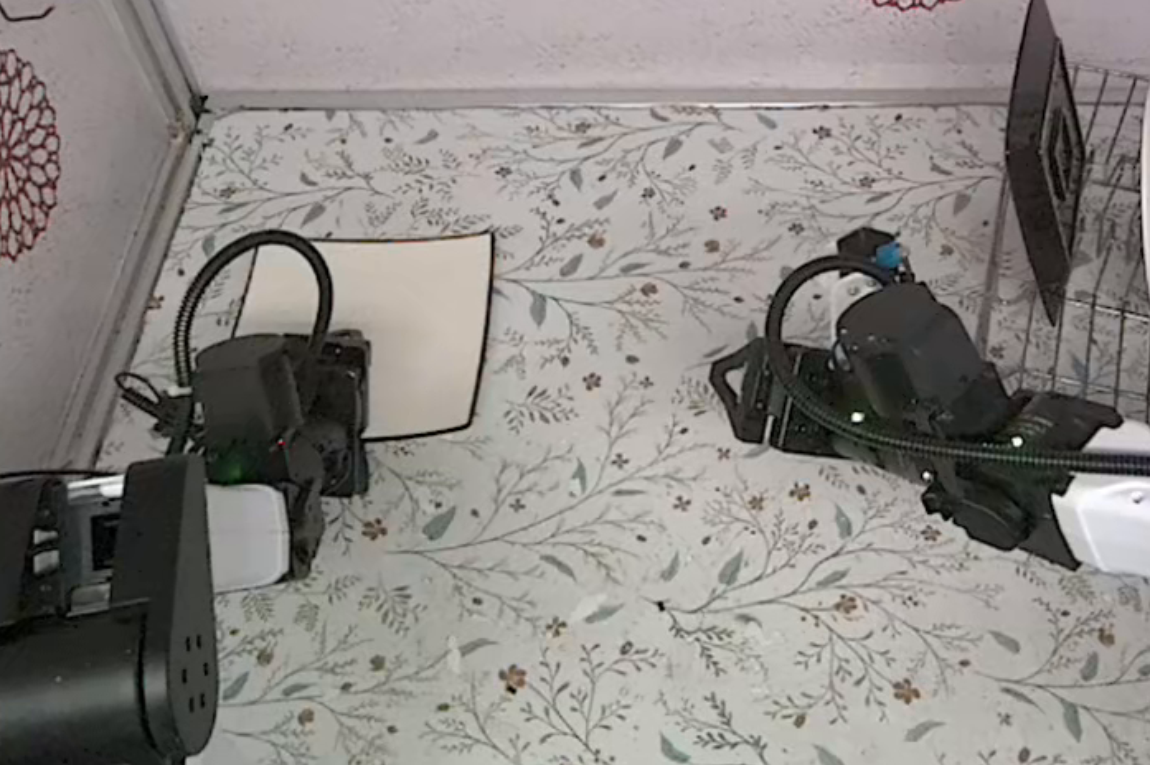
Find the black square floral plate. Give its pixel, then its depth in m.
(1045, 144), 0.929 m
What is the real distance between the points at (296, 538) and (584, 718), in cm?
25.6
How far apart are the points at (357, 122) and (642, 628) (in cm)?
59.3
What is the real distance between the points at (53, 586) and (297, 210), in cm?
64.8
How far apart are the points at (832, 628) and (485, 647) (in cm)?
25.3
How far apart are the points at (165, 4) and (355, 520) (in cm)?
55.3
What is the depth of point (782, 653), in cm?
88.8
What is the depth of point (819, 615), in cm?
90.5
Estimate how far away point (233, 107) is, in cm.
124.9
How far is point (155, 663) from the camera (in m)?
0.475
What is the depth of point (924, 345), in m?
0.643
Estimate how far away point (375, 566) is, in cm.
93.0
